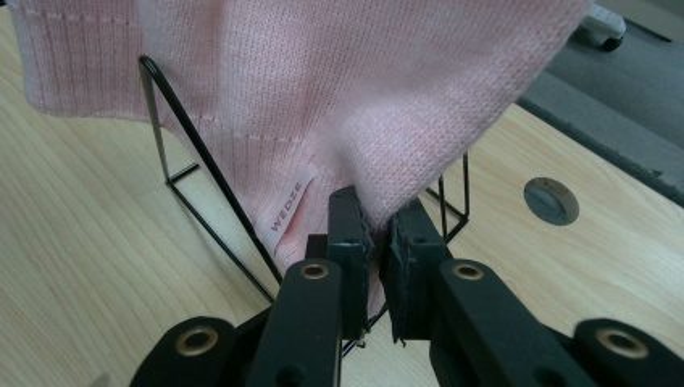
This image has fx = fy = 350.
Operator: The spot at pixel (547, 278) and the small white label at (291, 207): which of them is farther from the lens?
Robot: That's the spot at pixel (547, 278).
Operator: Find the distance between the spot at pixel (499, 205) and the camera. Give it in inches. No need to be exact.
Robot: Approximately 12 inches.
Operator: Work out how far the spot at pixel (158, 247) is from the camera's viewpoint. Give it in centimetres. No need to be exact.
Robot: About 26 centimetres.
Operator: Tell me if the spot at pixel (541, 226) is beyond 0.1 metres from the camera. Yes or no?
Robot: yes
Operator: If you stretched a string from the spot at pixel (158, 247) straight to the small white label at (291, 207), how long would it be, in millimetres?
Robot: About 175 millimetres, straight-line.
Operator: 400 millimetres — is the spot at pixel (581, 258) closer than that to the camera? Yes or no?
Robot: yes
